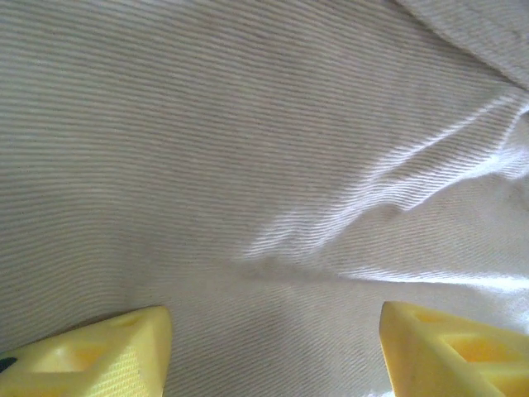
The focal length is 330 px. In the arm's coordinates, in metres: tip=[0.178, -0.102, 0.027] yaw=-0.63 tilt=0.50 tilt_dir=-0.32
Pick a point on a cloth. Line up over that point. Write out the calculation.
Cloth: pixel (267, 169)
Going straight down, the gripper lands at: (251, 294)
Offset right in the picture ≈ 0.006 m
Offset up in the picture ≈ 0.041 m
Picture right, in the arm's axes = (cos(yaw), sin(yaw)) = (cos(-0.63), sin(-0.63)) = (0.808, -0.589)
Picture up, in the arm's axes = (-sin(yaw), cos(yaw)) = (0.589, 0.808)
Move = offset right × picture right + offset up × picture up = 0.006 × (0.808, -0.589) + 0.041 × (0.589, 0.808) = (0.029, 0.030) m
New position = tip + move = (0.178, -0.102) + (0.029, 0.030) = (0.207, -0.072) m
Length of the move = √(0.029² + 0.030²) = 0.042 m
Already lined up (within 0.02 m)? 0.042 ≥ 0.02, so no
